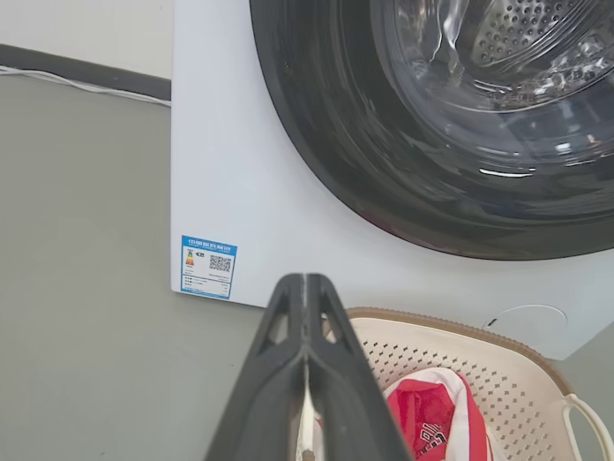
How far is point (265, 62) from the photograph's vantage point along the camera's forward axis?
14.07 inches

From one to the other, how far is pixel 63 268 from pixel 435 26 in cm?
56.7

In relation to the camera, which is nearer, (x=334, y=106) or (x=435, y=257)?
(x=334, y=106)

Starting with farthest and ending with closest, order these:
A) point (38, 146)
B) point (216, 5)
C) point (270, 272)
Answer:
point (38, 146), point (270, 272), point (216, 5)

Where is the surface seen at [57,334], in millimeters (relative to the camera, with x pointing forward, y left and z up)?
(539, 313, -130)

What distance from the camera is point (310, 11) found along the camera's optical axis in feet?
1.088

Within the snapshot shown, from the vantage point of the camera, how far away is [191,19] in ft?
1.138

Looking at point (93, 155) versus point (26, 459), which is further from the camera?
point (93, 155)

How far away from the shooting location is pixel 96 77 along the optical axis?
1021 mm

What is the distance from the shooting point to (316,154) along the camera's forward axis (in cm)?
41.1

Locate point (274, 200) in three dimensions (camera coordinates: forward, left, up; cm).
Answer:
(47.6, 3.6, 3.3)

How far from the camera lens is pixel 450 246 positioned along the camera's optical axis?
46.6 centimetres

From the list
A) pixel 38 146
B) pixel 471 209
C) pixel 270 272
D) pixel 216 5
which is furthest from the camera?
pixel 38 146

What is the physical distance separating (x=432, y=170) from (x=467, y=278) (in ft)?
0.609

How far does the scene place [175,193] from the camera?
1.572 feet

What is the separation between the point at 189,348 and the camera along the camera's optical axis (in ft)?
1.837

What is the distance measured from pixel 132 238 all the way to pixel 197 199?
0.248 meters

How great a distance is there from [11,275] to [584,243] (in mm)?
708

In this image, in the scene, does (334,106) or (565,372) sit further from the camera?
(565,372)

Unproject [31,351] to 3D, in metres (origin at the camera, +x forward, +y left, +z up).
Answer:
(0.516, 0.333, -0.145)

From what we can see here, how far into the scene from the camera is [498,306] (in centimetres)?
57.6

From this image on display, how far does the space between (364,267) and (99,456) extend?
14.20 inches

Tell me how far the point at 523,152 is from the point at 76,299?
0.572 metres
